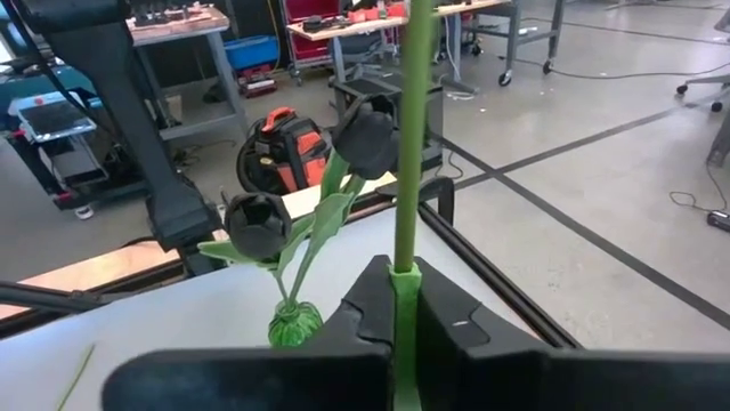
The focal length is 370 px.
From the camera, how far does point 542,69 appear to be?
372.7 cm

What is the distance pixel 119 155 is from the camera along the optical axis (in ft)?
7.863

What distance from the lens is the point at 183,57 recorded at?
3.154m

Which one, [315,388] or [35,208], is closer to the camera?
[315,388]

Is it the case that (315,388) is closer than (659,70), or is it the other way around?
(315,388)

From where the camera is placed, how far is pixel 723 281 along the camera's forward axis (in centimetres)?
146.9

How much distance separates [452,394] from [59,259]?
254.8 cm

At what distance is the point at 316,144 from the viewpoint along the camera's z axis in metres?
1.805

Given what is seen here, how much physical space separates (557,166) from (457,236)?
6.697ft

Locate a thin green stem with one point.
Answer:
(407, 136)

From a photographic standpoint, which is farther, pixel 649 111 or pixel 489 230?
pixel 649 111

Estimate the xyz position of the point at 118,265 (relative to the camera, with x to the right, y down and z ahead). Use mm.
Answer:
(-418, 97, 614)

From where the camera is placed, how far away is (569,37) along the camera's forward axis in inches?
176.76

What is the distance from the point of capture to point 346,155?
238 mm

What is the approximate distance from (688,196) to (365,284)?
2500 millimetres

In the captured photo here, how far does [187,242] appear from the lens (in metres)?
0.528

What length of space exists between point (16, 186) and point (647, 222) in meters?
4.050

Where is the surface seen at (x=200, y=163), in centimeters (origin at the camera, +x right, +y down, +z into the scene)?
(-121.4, -32.3, 267.7)
